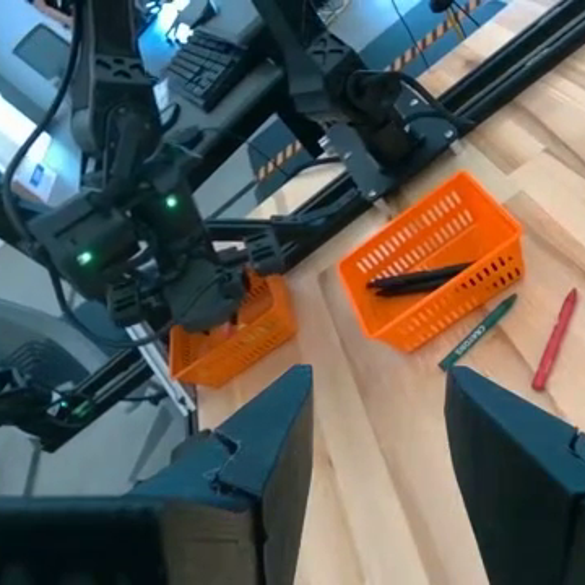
Suppose a half-photo thumbnail must include the red stick at (x=551, y=351). Which half, right or left, should it show?
1) left 2) right
2
To tow the red stick at (x=551, y=351) toward the nearer side edge of the picture, do you pull it right?
1) no 2) yes
2
